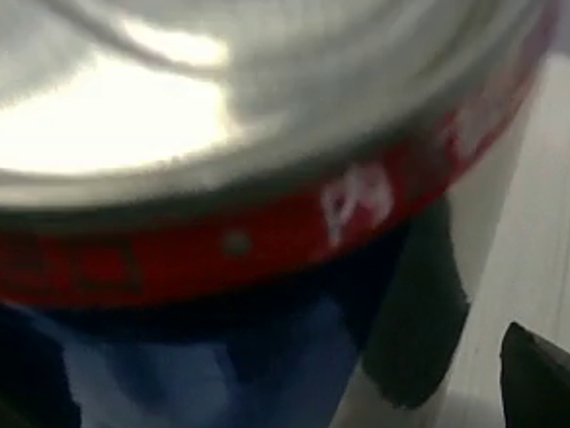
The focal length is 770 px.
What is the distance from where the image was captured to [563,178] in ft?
0.618

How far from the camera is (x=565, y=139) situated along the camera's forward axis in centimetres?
19.5

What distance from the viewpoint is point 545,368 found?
0.386 ft

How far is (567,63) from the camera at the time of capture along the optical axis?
20.9 centimetres
